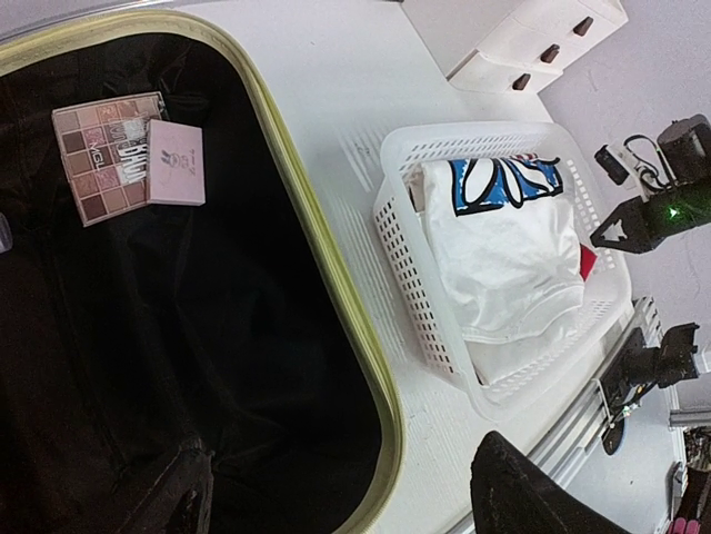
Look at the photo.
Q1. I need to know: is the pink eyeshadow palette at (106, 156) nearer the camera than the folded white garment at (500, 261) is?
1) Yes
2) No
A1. 1

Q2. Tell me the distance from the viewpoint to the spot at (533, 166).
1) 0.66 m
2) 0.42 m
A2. 2

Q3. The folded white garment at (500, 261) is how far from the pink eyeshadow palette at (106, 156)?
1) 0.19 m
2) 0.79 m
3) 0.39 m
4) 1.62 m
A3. 3

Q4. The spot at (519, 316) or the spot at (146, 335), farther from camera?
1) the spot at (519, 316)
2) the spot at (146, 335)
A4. 1

